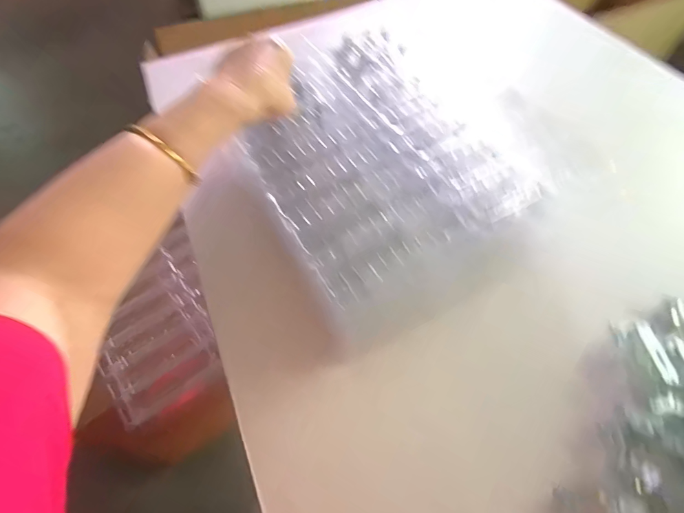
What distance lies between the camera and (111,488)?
39.97 inches

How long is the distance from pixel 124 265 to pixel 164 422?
0.927 m

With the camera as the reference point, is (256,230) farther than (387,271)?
Yes

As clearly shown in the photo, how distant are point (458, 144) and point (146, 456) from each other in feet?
3.651

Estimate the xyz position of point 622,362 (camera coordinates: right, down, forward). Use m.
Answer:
(0.300, 0.114, 0.409)

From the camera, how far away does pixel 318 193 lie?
0.442 meters

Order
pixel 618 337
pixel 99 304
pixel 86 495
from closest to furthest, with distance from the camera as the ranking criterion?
pixel 99 304, pixel 618 337, pixel 86 495

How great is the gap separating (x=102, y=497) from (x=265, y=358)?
0.916 m

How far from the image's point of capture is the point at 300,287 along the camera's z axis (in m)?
0.458

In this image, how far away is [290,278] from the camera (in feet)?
1.495

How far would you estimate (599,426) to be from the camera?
0.387m

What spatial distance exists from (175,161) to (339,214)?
175mm

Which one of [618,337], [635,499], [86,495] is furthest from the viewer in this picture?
[86,495]

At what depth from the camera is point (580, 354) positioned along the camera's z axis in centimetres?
44.5

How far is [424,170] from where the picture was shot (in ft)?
1.461

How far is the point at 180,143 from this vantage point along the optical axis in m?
0.328

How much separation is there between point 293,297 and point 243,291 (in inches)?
2.30

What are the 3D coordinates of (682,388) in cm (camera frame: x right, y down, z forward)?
(34.7, 13.5, 38.9)

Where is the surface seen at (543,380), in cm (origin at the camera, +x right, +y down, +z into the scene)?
(22.9, 14.1, 43.4)

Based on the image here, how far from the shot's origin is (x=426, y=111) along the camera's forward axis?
521mm

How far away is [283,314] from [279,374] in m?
0.070

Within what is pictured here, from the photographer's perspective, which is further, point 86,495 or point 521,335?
point 86,495

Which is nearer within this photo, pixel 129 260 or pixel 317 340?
pixel 129 260
